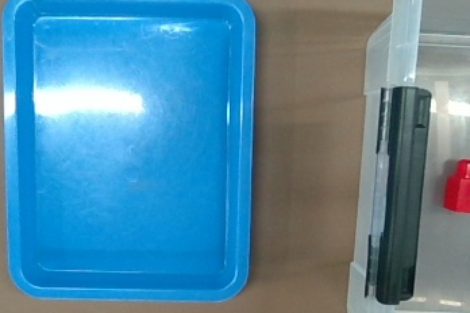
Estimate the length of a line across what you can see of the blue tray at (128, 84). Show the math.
Actual size ≈ 26.3 cm
Opposite edges: (6, 141), (252, 146)
Size in pixels = √((252 - 6)² + (146 - 141)²) = 246 px
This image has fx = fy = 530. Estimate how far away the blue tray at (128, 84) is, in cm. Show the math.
Distance = focal length · actual size / size in pixels = 530 · 26.3 / 246 = 56.7 cm
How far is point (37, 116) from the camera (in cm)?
57.9
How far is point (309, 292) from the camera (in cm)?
61.4
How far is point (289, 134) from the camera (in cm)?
58.8
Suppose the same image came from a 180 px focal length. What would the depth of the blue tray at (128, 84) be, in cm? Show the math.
Distance = focal length · actual size / size in pixels = 180 · 26.3 / 246 = 19.2 cm
